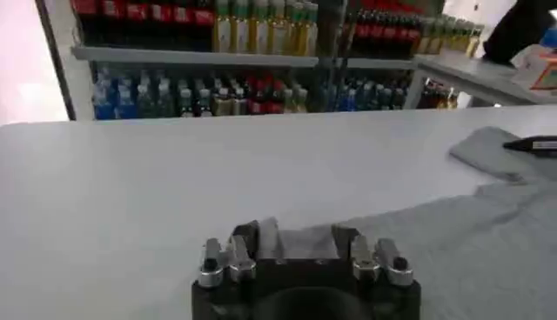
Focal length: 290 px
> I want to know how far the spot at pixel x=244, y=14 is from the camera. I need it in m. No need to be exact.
1.02
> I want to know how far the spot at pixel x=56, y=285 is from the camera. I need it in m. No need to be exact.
0.16
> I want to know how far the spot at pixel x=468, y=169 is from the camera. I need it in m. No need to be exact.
0.33
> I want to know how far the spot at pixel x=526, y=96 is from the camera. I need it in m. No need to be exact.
0.86
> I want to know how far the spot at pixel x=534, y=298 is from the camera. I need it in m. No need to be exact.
0.19
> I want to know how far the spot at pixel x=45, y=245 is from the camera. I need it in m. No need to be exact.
0.18
